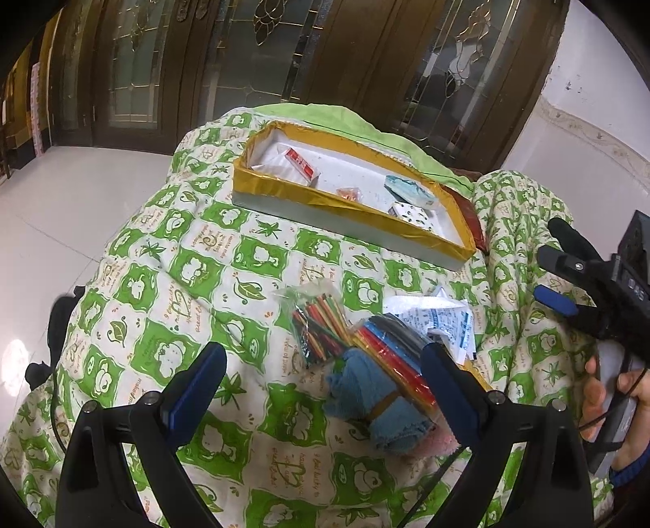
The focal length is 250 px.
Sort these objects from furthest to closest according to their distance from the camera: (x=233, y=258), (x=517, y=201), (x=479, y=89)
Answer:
(x=479, y=89)
(x=517, y=201)
(x=233, y=258)

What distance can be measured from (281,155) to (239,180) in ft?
0.173

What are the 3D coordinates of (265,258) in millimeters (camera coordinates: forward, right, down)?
(209, -50, -13)

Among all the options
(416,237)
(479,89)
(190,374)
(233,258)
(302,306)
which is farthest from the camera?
(479,89)

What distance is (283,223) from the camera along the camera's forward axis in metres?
0.247

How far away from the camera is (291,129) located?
13.43 inches

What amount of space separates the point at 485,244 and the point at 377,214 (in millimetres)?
255

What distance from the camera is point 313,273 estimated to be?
0.217 metres

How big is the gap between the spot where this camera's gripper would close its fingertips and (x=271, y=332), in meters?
0.055

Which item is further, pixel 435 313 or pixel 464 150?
pixel 464 150

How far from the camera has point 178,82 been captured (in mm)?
813

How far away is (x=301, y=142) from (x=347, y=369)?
0.342 metres

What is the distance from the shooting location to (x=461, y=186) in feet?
1.557

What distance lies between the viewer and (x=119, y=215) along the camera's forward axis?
74.3 cm

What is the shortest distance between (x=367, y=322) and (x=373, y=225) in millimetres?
115

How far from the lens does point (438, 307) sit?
207 mm

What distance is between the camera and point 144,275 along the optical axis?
0.159m

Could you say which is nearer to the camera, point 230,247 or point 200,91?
point 230,247

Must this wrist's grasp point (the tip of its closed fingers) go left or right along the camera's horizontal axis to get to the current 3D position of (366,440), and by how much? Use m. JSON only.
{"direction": "right", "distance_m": 0.028}

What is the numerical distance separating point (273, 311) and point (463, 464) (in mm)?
192

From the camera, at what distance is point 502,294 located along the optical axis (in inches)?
10.07

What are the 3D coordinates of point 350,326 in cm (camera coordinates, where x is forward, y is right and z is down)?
(19.5, 2.1, 4.2)

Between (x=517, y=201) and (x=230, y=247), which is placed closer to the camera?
(x=230, y=247)

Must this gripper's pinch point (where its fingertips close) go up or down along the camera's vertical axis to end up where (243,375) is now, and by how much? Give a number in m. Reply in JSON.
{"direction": "down", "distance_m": 0.029}

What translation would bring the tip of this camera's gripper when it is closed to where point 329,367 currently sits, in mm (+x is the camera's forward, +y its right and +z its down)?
(38, 4, 32)

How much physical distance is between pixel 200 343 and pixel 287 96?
44.32 inches

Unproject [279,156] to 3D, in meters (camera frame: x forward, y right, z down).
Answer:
(0.234, -0.046, -0.120)
